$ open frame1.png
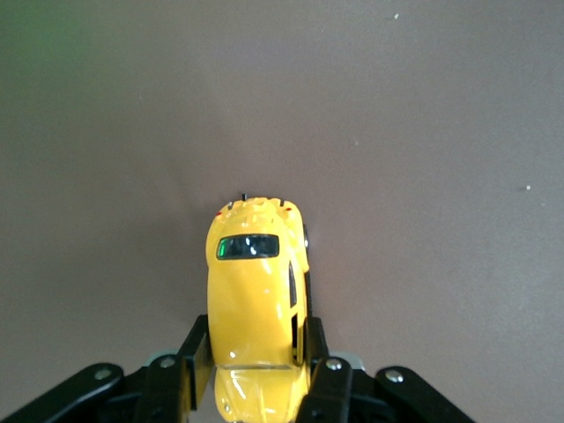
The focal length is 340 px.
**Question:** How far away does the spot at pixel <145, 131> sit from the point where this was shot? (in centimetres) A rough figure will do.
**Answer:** 18 centimeters

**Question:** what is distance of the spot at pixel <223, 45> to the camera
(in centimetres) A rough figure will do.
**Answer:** 17 centimeters

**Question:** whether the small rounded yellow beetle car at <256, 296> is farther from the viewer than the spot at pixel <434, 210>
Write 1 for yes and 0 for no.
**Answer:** 0

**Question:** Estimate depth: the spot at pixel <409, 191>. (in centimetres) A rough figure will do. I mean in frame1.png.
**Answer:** 16 centimeters

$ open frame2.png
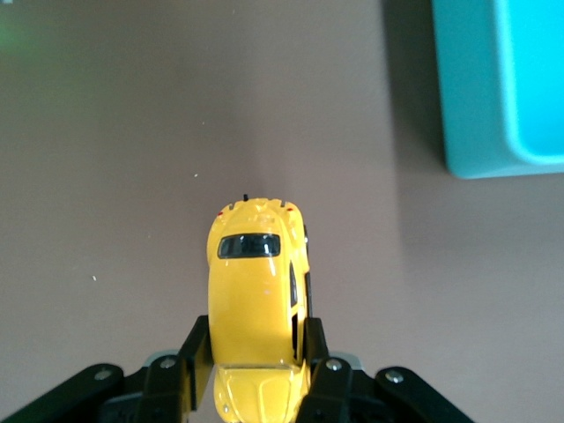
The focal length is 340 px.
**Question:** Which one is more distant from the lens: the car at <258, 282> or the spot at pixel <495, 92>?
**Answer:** the spot at pixel <495, 92>

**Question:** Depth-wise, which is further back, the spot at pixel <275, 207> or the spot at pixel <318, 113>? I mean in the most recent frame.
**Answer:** the spot at pixel <318, 113>

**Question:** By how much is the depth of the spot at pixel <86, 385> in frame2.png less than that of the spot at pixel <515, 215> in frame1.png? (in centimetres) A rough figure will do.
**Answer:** 5 centimeters

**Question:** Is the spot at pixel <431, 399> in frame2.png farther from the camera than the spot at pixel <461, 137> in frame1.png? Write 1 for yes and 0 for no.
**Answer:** 0

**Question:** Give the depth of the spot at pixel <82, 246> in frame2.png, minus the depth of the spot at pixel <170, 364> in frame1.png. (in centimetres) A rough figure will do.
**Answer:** 17 centimeters

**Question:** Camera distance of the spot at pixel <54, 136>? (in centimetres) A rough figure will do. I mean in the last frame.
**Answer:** 29 centimeters

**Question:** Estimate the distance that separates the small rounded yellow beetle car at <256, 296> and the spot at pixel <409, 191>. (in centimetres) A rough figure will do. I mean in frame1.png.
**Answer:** 9 centimeters

